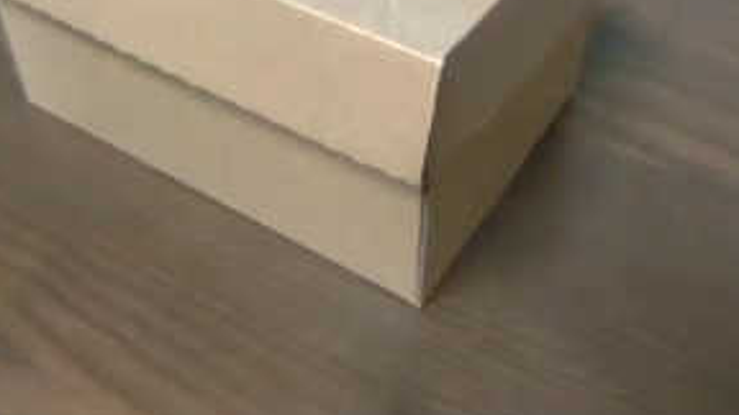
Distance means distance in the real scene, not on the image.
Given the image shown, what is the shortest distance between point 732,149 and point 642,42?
0.07 meters

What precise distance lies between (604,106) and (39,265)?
0.23 metres

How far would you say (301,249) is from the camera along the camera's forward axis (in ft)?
0.97

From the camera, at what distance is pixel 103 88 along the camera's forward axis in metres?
0.30

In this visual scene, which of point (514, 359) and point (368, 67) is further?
point (514, 359)

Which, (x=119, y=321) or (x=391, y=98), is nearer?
(x=391, y=98)

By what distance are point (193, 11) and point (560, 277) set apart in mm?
151

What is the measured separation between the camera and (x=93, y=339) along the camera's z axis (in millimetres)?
272

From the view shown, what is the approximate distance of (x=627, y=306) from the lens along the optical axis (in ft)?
0.92

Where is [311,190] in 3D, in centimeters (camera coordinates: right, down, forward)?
(-1.8, -0.6, 26.9)

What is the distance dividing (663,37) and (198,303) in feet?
0.80

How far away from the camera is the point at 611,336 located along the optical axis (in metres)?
0.27

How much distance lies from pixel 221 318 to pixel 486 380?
87 millimetres

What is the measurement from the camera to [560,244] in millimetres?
299

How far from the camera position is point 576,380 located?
263mm

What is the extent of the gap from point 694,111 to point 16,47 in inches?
10.83

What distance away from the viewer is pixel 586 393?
26.1 cm

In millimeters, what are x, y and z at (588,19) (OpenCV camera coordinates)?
(87, -75, 322)

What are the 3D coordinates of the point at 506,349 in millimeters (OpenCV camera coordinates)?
(44, 45, 271)

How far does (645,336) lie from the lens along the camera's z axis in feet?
0.90
